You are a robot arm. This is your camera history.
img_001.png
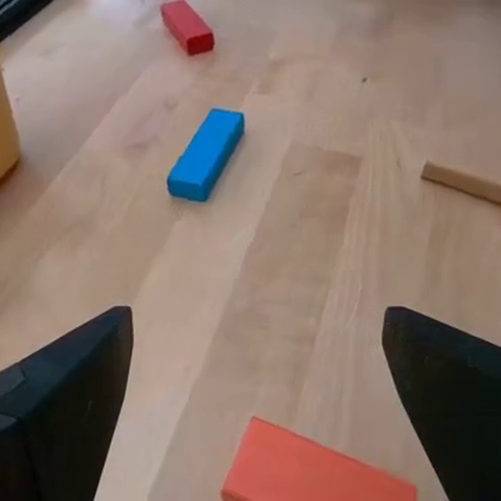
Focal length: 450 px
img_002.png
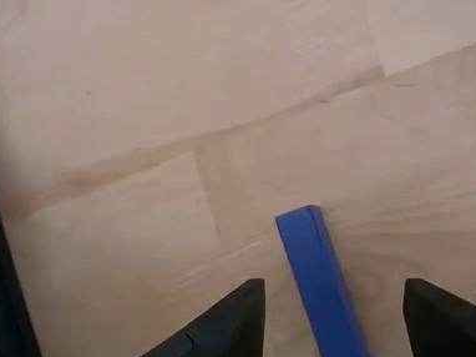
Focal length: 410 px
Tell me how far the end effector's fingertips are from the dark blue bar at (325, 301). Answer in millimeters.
Approx. 49 millimetres.
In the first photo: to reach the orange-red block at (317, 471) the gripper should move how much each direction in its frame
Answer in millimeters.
Right 26 millimetres / down 68 millimetres / forward 24 millimetres.
